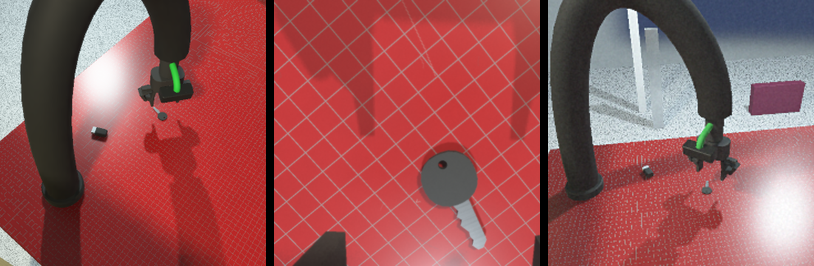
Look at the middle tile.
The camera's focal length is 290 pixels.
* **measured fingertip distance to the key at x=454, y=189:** 0.04 m
